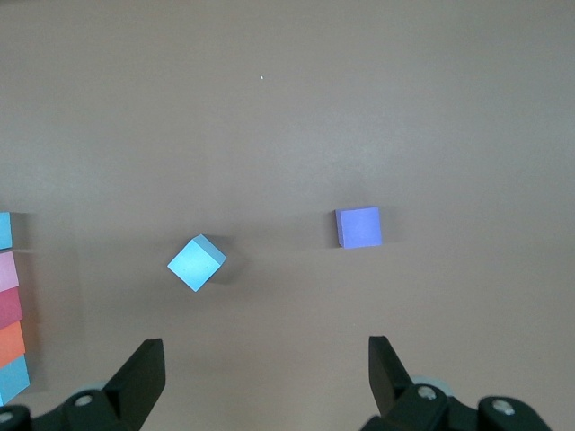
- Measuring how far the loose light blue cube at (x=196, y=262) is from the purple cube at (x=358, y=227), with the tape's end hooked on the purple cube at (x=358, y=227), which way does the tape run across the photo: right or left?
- left
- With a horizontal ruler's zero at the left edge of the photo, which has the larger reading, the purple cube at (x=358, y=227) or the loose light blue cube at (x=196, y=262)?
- the purple cube
